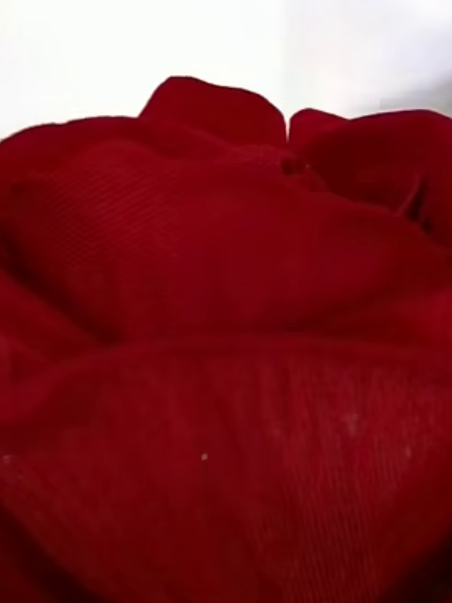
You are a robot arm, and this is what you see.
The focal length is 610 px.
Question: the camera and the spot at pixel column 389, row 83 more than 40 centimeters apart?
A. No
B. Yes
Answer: A

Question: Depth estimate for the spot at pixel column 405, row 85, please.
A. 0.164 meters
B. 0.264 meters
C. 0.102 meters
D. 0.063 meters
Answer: B

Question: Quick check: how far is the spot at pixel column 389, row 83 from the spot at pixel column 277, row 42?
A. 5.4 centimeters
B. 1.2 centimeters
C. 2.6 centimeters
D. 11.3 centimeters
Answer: A

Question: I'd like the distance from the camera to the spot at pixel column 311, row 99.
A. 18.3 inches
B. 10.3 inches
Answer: B

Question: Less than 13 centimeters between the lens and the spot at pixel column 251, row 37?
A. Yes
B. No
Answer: B

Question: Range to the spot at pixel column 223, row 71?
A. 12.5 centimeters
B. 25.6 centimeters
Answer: B

